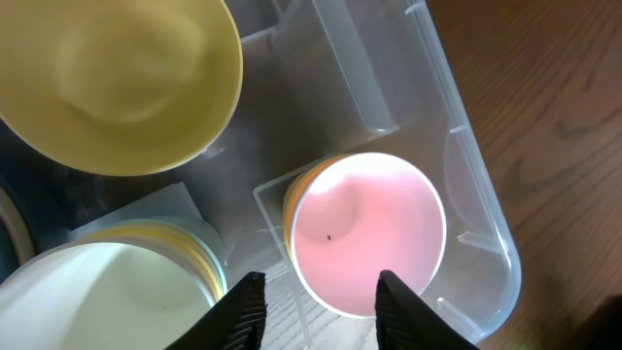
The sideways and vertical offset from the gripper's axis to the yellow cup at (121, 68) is 13 centimeters left and 4 centimeters up.
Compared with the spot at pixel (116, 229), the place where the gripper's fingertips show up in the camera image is lower.
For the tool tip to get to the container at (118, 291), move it 11 centimeters left, 6 centimeters down and 6 centimeters forward.
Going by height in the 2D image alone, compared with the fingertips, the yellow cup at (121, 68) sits higher.
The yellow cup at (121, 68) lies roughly 20 centimeters from the fingertips.
